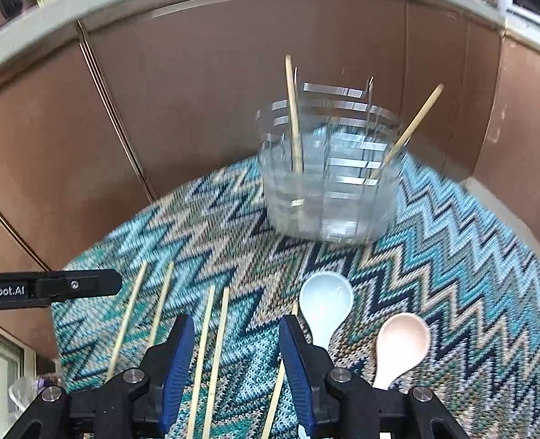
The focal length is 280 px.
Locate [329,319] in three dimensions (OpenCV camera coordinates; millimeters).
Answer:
(56, 89, 240)

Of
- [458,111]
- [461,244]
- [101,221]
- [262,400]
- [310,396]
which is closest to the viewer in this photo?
[310,396]

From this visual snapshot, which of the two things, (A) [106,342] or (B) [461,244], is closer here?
(A) [106,342]

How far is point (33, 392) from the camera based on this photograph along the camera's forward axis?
0.488 meters

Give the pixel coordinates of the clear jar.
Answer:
(327, 180)

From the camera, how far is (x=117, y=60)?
0.933ft

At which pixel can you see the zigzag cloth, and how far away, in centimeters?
[469,280], 26.2 centimeters

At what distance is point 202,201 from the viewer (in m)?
0.386

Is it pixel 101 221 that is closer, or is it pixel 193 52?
pixel 193 52

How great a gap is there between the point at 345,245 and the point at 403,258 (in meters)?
0.071

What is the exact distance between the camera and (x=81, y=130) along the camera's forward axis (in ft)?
1.032

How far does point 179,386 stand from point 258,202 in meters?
0.308

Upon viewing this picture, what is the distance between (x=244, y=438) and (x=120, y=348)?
15.6 centimetres

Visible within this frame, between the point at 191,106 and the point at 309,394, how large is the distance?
397 millimetres

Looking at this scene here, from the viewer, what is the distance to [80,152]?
0.332 meters

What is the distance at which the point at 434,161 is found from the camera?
0.775 m

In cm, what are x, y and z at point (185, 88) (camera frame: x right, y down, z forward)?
(-11.3, -19.0, 35.6)

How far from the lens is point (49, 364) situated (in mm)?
626

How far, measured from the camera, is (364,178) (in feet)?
0.792
